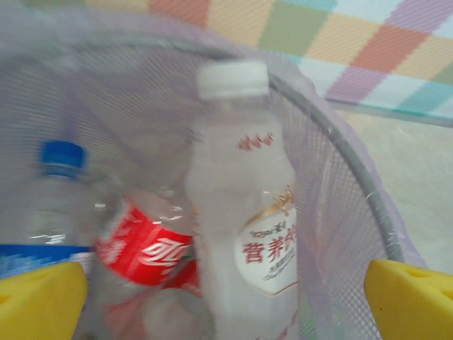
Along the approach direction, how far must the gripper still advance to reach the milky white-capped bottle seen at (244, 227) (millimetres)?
55 millimetres or so.
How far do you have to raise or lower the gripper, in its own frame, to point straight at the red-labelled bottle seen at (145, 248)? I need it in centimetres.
The TCP, moving up or down in the gripper's own frame to center on the red-labelled bottle seen at (145, 248), needs to go 6.1 centimetres down.
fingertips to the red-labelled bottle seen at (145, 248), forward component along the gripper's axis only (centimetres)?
Looks like 8.1 centimetres.
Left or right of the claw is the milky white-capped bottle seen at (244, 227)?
Right, no doubt.
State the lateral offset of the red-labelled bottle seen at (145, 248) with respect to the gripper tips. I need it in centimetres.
Close to 5.4 centimetres to the left.
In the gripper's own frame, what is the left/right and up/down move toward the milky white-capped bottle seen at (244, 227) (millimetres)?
It's 11 millimetres to the right and 21 millimetres down.
